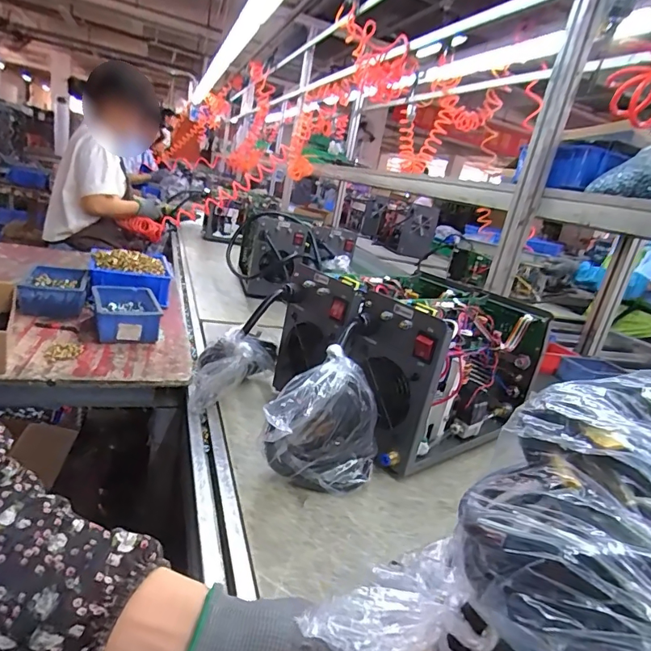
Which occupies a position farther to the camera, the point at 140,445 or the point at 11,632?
the point at 140,445

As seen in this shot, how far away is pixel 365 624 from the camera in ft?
0.681

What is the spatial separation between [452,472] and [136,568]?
0.427m

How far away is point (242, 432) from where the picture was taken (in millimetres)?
585

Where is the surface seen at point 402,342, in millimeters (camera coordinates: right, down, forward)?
(91, 20, 541)

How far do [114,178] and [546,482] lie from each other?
78.11 inches

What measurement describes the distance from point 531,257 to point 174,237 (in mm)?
1642

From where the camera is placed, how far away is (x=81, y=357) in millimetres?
644

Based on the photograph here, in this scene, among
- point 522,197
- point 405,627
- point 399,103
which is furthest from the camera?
point 399,103

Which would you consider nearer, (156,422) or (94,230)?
(156,422)

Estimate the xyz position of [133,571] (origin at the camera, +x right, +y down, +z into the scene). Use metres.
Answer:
(-0.116, 0.149, 0.276)

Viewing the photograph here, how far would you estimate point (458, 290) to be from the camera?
2.490 feet

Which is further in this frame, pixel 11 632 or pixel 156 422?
pixel 156 422

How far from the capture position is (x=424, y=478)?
1.871ft

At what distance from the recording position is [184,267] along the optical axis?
135.4 centimetres

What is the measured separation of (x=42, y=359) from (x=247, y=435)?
11.83 inches

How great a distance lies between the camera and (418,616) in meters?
0.207

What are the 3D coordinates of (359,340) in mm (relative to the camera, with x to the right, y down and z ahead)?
(43, 19, 586)

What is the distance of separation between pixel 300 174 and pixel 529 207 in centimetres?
162.2

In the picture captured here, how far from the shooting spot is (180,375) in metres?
0.650

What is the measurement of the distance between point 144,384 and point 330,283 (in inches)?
11.37

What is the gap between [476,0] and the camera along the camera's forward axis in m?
2.047

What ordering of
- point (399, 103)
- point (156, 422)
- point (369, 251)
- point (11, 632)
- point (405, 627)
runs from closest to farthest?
1. point (405, 627)
2. point (11, 632)
3. point (156, 422)
4. point (399, 103)
5. point (369, 251)
